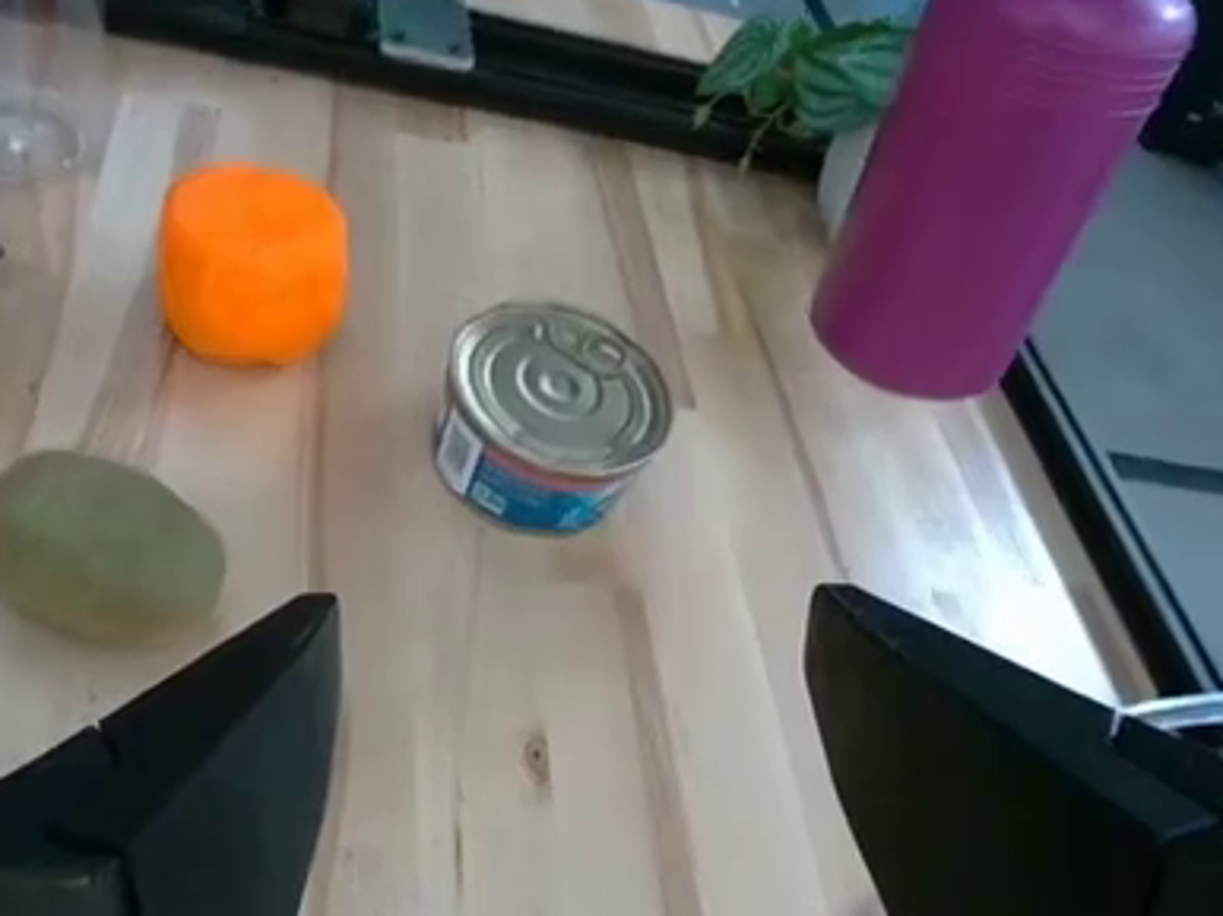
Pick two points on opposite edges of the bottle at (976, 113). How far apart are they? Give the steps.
Physical span ≈ 6.7 cm
Edges: (904, 73), (1103, 185)
Span in the image = √((1103 - 904)² + (185 - 73)²) = 228 px
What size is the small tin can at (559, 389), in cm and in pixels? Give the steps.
Physical span ≈ 9.1 cm
Edges: (534, 532), (575, 307)
Span in the image = √((575 - 534)² + (532 - 307)²) = 229 px
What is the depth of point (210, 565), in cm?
30.5
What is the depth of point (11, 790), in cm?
6.5
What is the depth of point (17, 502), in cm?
28.8
